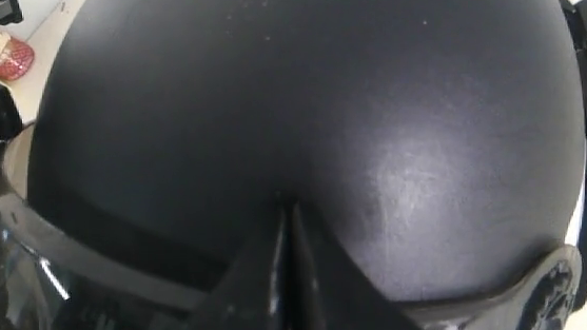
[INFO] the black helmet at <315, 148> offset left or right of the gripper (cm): right 0.4
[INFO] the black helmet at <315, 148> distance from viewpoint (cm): 11.7
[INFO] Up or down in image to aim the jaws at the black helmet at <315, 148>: up
